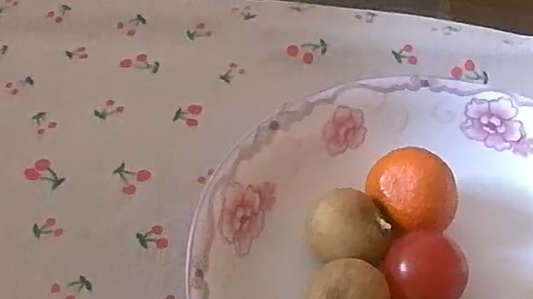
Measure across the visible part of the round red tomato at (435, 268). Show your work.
Actual size: about 2.9 cm
Edges: (383, 268), (468, 268)
Size in the image = 468 - 383 = 85 px
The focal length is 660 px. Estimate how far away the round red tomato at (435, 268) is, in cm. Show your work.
Depth = focal length * actual size / size in the image = 660 * 2.9 / 85 = 22.5 cm
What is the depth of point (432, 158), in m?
0.232
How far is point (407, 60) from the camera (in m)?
0.319
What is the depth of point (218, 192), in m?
0.212
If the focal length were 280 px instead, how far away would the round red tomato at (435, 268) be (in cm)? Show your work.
Depth = focal length * actual size / size in the image = 280 * 2.9 / 85 = 9.6 cm
